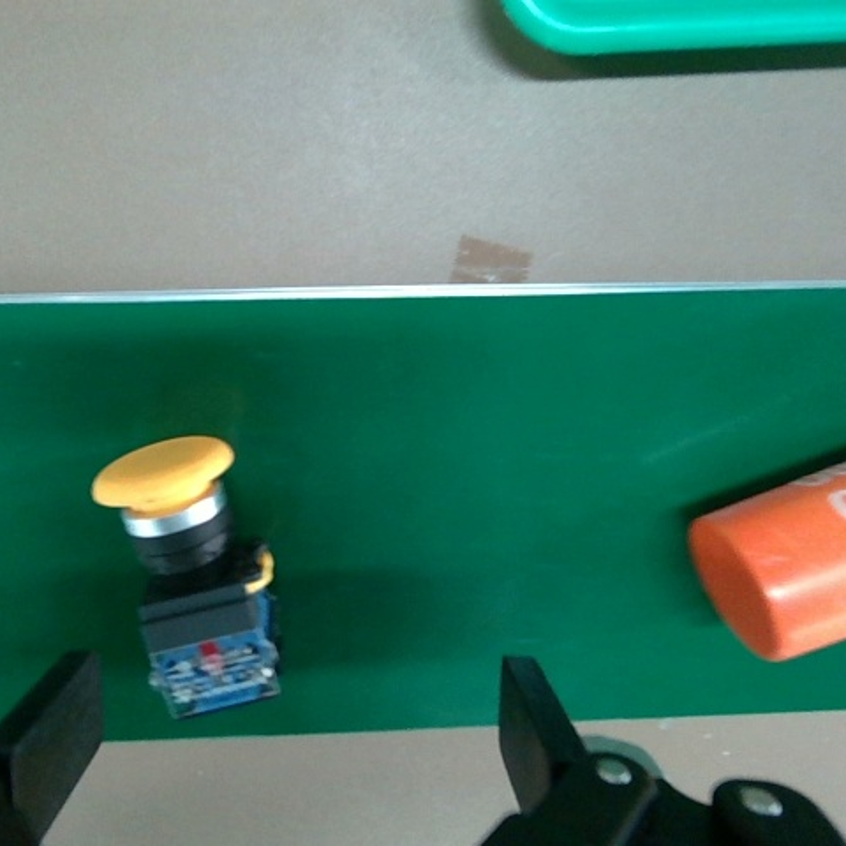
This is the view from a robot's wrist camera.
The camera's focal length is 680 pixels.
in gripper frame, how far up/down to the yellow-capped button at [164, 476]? Up: 0.043 m.
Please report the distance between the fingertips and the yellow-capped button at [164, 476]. 0.065 m.
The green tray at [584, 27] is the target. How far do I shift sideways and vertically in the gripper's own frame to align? Right: 0.088 m, then up: 0.183 m.
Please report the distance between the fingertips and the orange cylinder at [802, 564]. 0.141 m.
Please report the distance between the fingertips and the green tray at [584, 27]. 0.217 m.
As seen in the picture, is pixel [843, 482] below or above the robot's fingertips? Above.
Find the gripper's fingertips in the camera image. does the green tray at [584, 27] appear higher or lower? Higher.
